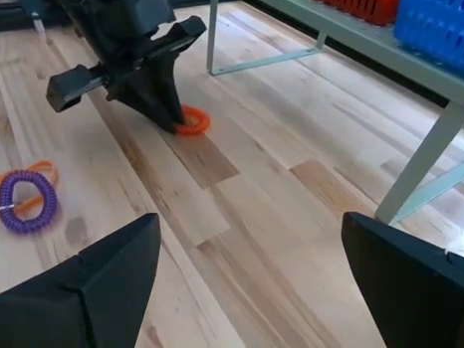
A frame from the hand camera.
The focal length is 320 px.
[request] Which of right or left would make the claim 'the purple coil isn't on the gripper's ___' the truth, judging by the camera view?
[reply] right
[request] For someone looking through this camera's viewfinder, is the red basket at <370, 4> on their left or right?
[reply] right
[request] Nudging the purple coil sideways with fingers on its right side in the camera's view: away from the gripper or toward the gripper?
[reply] away from the gripper
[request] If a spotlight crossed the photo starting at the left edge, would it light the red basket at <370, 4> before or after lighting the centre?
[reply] after
